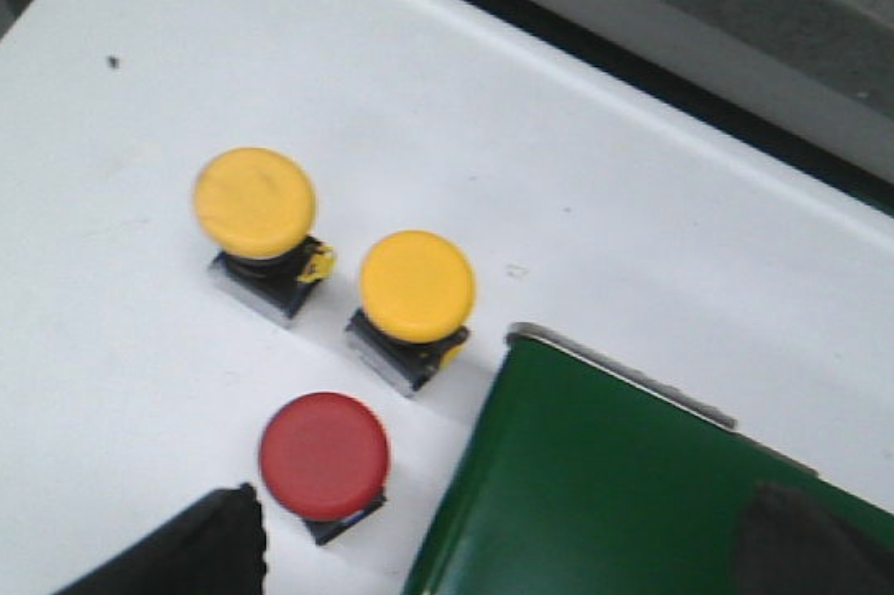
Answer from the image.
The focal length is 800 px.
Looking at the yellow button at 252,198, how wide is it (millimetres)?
38
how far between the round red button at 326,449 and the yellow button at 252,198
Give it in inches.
3.3
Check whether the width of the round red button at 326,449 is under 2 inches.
yes
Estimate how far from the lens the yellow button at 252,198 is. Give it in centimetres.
25.7
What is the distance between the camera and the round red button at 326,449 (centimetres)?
23.8
